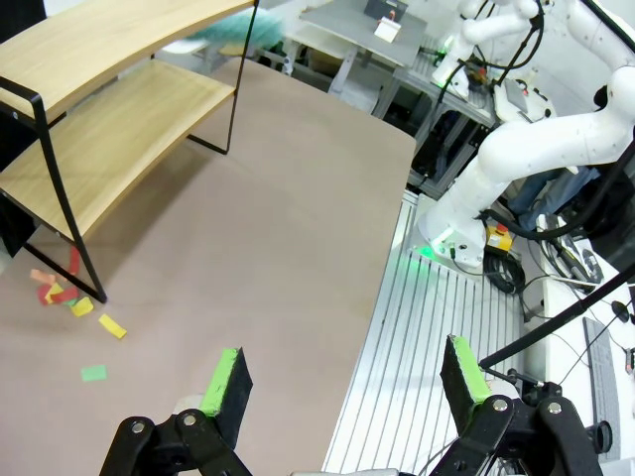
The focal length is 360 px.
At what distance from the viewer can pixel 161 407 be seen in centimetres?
42.5

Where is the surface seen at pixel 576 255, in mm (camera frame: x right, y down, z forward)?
(865, 39, 1002)

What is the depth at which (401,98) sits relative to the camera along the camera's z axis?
105.30 inches

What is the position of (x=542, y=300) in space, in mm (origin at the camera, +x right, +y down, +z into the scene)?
(639, 165, 896)

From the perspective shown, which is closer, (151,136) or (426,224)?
(151,136)

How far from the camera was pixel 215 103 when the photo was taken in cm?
56.4

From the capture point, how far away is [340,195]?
769mm

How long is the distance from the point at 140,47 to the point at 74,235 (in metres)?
0.217

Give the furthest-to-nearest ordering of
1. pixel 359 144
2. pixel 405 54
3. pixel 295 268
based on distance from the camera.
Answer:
pixel 405 54 → pixel 359 144 → pixel 295 268

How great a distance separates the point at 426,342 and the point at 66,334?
2.383 feet

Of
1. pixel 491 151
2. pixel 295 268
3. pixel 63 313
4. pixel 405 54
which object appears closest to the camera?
pixel 63 313

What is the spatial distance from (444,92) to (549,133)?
49.22 inches

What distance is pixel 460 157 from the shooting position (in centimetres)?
202.9

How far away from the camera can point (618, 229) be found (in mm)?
2303

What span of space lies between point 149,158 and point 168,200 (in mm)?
176

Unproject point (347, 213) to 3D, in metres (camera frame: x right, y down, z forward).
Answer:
(0.056, -0.062, 0.744)

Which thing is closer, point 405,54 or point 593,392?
point 593,392

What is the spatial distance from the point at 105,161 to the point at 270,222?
1.056ft

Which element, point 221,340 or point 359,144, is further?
point 359,144

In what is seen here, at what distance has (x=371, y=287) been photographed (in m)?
0.657

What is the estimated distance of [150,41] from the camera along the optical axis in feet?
1.025

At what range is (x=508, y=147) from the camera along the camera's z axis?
672 mm

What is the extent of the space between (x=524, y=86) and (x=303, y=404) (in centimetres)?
276.0
